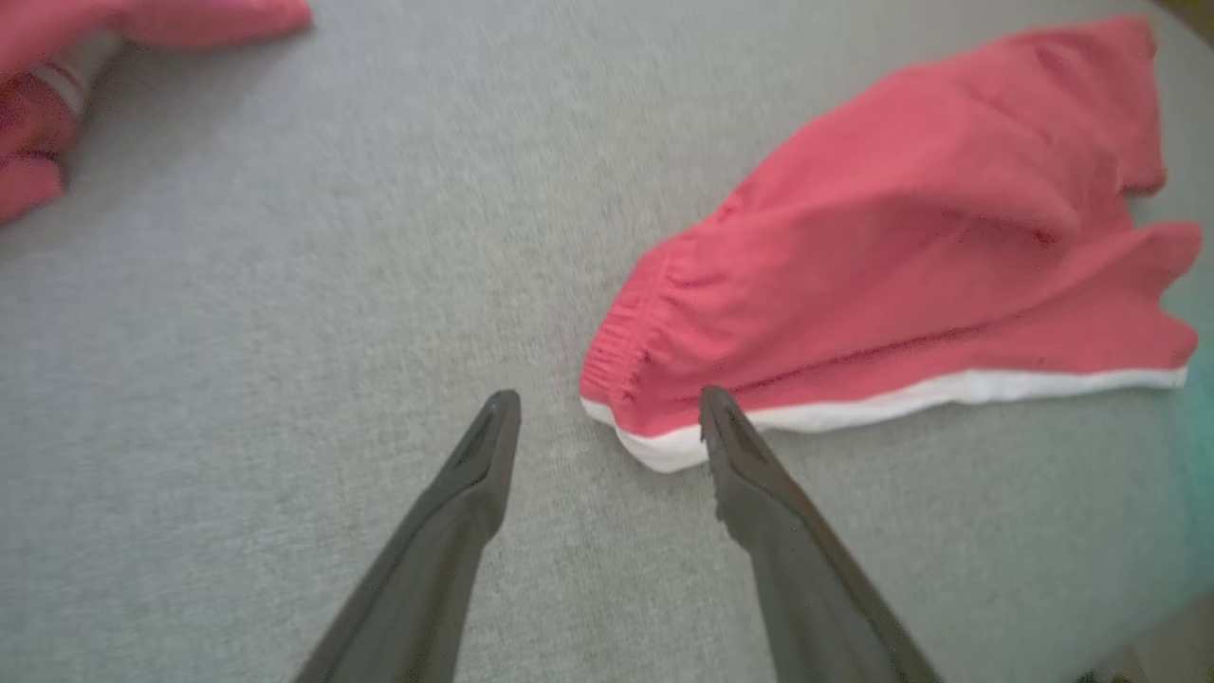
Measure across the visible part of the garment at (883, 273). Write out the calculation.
Real size ≈ 11.3 cm
Opposite edges: (854, 98), (907, 412)
Size in the image = √((907 − 854)² + (412 − 98)²) = 318 px
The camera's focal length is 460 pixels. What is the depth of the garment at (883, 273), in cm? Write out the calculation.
Distance from the camera = focal length × real size ÷ size in the image = 460 × 11.3 ÷ 318 = 16.3 cm
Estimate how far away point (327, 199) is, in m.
0.170
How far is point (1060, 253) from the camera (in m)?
0.185
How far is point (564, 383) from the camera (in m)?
0.160
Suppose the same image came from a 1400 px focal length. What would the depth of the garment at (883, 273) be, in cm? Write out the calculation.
Distance from the camera = focal length × real size ÷ size in the image = 1400 × 11.3 ÷ 318 = 49.7 cm
